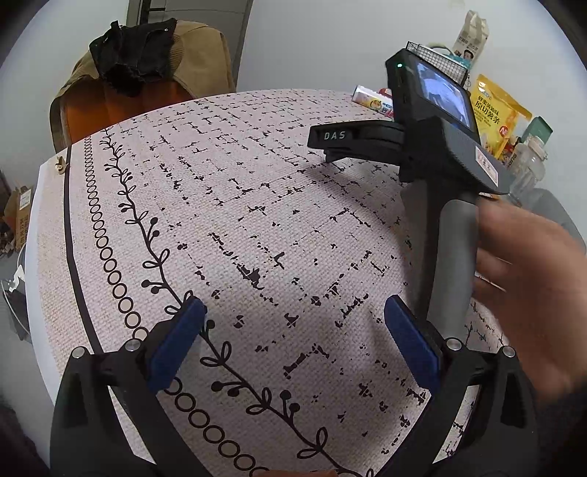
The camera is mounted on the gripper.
How far does the camera sit from pixel <259, 104>?

32.8 cm.

does pixel <247, 406> sit further than 19 cm away from the lens
Answer yes or no.

No.

I'd like to know the distance between pixel <247, 406> and pixel <240, 243>.

10.3 cm.

How far into the scene is pixel <338, 390>, counting from the camera?

10.2 cm.

